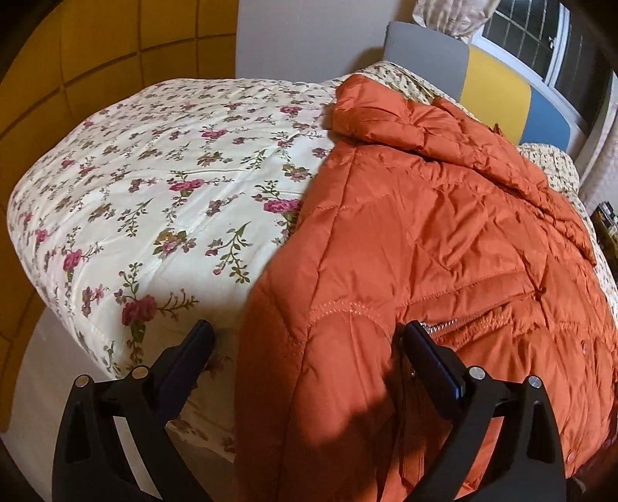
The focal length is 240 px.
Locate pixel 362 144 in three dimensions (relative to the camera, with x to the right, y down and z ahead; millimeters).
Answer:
(52, -110, 210)

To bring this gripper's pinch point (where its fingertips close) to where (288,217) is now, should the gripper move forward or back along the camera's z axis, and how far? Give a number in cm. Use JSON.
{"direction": "forward", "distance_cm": 3.4}

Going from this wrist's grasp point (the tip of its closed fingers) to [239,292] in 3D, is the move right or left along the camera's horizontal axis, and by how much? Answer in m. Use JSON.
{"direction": "left", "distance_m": 0.036}

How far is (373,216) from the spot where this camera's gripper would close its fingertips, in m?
0.070

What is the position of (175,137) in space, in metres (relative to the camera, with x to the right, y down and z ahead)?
(-0.173, -0.155, 0.245)

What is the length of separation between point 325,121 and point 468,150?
0.190m

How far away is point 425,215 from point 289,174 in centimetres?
12.0

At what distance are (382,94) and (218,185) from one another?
0.778ft

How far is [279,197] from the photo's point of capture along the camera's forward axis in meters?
0.181

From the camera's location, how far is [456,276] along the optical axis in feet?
0.414

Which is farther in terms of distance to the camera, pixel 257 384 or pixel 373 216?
pixel 373 216

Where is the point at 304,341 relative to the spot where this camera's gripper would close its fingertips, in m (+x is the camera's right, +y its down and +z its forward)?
(-0.001, -0.003, -0.044)

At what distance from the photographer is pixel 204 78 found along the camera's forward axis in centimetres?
102.2

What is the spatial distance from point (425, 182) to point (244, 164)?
165 millimetres

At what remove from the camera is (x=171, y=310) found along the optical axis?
0.113 meters

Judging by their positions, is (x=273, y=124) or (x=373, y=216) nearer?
(x=373, y=216)

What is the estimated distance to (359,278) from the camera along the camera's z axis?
0.344ft

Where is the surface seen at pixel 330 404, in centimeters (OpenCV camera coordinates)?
(0.8, 5.2, 7.4)

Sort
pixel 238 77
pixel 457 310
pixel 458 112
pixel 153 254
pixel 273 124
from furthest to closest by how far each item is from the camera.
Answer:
pixel 238 77 → pixel 458 112 → pixel 273 124 → pixel 153 254 → pixel 457 310

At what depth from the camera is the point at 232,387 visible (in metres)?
0.097

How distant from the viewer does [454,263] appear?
13.2cm

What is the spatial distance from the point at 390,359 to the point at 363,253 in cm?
5.2

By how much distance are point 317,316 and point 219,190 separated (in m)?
0.144

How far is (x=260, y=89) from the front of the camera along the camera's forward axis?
1.231ft

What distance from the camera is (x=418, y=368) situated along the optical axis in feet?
0.287

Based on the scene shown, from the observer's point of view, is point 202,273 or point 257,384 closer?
point 257,384

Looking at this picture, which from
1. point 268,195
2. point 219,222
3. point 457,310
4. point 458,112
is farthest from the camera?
point 458,112
